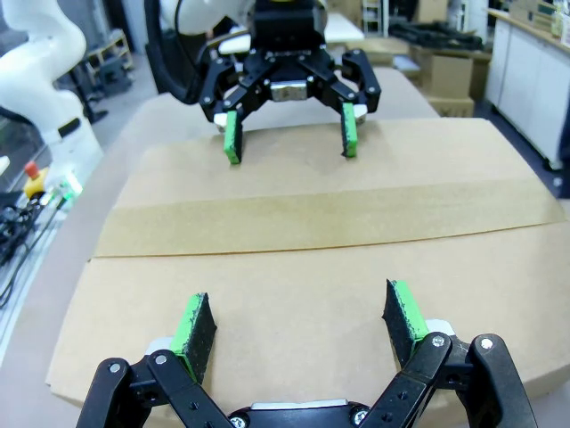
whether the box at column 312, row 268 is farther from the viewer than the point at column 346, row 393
Yes
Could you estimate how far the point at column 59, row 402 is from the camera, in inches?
Roughly 8.2 inches
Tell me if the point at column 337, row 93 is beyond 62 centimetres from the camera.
No
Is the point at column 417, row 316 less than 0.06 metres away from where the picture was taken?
No
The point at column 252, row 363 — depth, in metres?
Roughly 0.129 metres
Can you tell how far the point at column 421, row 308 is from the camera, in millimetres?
Roughly 140 millimetres
